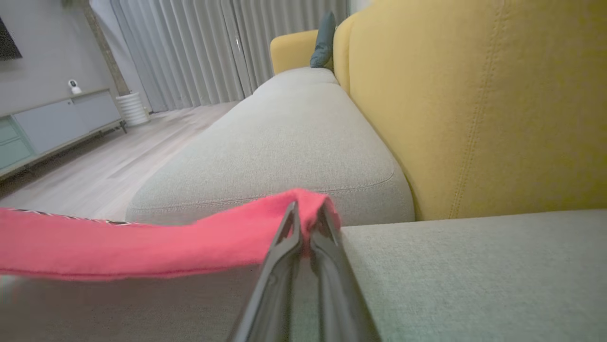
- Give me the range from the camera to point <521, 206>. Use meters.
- That's 0.318m.
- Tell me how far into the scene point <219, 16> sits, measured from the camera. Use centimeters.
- It's about 297.6cm away.
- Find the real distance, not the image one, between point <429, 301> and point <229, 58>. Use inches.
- About 149.1in.
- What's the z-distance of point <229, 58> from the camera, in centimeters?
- Roughly 323.0cm from the viewpoint.
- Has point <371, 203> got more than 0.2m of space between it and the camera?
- Yes.
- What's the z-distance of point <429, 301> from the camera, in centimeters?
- It's roughly 16.0cm from the lens.
